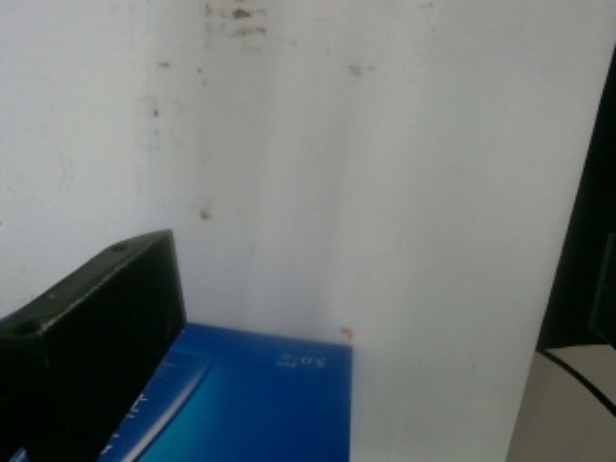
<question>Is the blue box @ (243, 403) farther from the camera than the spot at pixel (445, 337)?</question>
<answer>no</answer>
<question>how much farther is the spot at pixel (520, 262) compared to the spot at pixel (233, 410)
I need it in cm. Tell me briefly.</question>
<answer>The spot at pixel (520, 262) is 5.4 cm farther back.</answer>
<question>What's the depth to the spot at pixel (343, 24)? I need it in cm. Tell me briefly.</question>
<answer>It's 26.3 cm away.</answer>
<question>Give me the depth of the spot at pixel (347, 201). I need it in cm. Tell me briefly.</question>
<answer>The camera is 29.2 cm from the spot at pixel (347, 201).</answer>
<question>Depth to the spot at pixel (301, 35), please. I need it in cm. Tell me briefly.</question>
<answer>It's about 26.8 cm away.</answer>
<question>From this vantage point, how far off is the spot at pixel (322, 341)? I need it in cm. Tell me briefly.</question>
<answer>I'd say 31.9 cm.</answer>
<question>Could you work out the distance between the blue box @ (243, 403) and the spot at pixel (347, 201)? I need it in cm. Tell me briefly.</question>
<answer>14.4 cm</answer>
